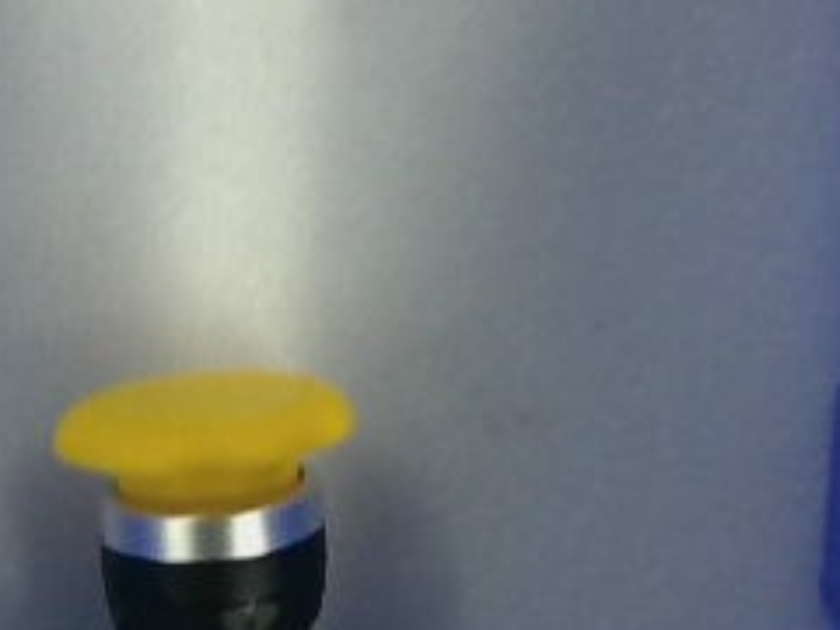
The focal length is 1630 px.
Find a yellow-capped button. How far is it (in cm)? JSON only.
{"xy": [215, 442], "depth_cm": 20.7}
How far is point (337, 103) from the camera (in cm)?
23.1
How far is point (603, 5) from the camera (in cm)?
23.2
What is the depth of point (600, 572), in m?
0.236
